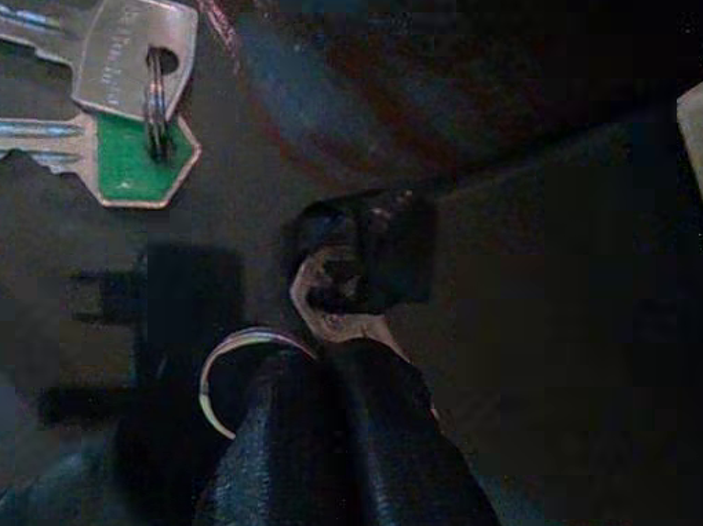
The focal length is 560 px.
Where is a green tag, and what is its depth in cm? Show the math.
Location: (131, 176)
Edge pixels: (98, 159), (192, 164)
Span in pixels = √((192 - 98)² + (164 - 159)²) = 94 px
Real span ≈ 1.7 cm
Distance = focal length × real span / span in pixels = 560 × 1.7 / 94 = 10.1 cm
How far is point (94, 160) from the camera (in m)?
0.104
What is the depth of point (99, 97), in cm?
10.3
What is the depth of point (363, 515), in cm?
6.1
